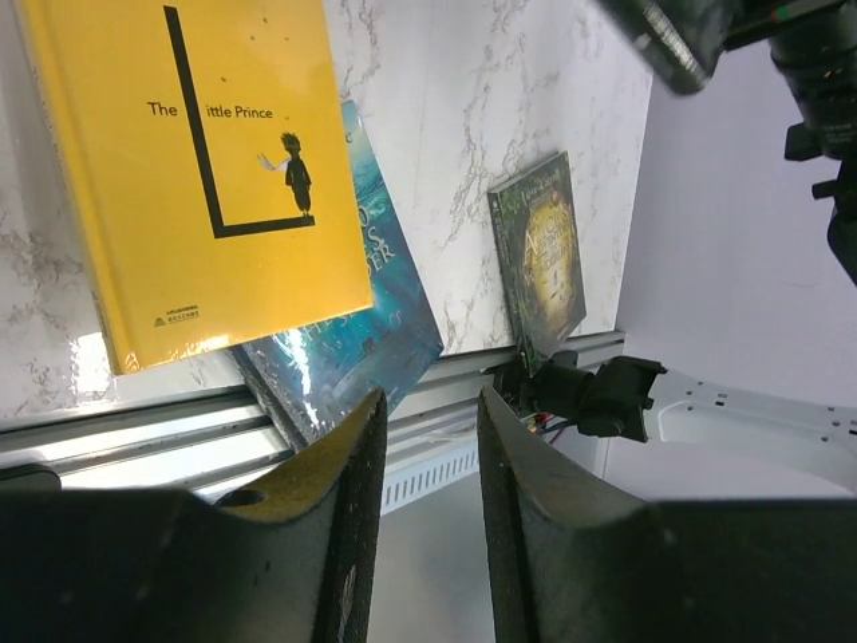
In the image, the sideways direction away from the cover located at [533, 204] for the gripper is left.
Measured against the yellow book, the cover located at [533, 204] falls to the right in the image.
the depth move for the cover located at [533, 204] to reach the yellow book, relative to the camera, is closer
